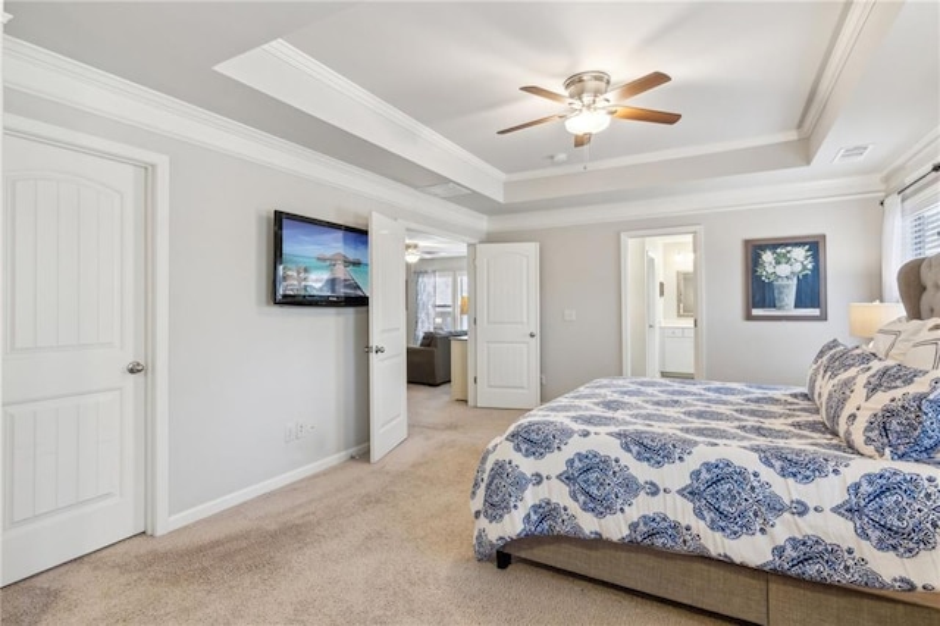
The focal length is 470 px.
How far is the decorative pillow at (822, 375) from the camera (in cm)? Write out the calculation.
Edges: (844, 343), (809, 397)
Real size: about 35.1 cm
Size in pixels = sqrt((844 - 809)^2 + (397 - 343)^2) = 64 px
Depth = focal length * real size / size in pixels = 470 * 35.1 / 64 = 257.8 cm
